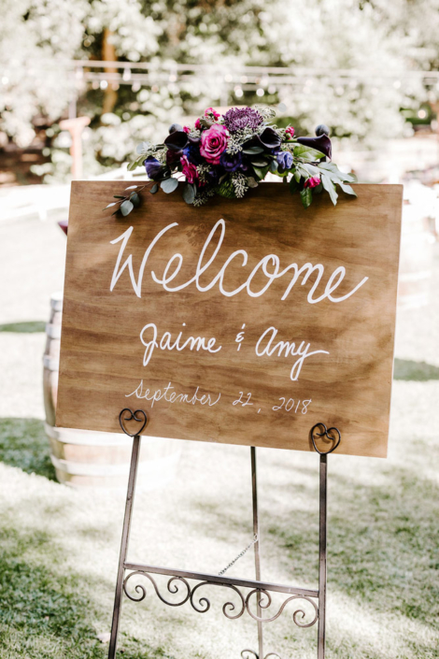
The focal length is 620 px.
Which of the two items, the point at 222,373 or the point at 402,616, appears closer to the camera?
the point at 222,373

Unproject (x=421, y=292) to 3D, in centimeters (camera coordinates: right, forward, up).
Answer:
(226, 691, 42)

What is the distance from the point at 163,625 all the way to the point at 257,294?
1376 millimetres

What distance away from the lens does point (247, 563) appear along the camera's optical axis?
8.93 ft

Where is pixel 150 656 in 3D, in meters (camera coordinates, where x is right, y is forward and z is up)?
(-0.24, 2.12, -1.12)

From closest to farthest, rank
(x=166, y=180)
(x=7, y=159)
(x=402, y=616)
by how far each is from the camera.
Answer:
(x=166, y=180) < (x=402, y=616) < (x=7, y=159)

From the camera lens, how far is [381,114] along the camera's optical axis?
18562mm

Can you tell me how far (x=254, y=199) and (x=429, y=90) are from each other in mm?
20840

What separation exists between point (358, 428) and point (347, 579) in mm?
1238

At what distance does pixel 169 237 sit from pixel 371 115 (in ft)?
59.9

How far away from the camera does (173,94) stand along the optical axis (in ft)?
58.8

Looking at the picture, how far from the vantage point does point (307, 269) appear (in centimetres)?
164

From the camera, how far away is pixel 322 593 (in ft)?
5.32

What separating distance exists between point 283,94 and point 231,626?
17.0 m

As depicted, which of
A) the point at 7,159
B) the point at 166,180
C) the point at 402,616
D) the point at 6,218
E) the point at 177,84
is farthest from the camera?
the point at 7,159

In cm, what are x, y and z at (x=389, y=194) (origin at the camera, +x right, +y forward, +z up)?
(43, 157, 34)

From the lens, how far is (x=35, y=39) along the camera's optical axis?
53.9 feet

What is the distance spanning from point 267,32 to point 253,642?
17.1 metres

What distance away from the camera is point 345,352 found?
5.35ft

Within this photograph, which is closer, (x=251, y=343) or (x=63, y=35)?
(x=251, y=343)

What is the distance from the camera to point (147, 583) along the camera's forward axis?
261cm

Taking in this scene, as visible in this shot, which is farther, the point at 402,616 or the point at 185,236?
the point at 402,616

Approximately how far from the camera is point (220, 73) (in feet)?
54.8
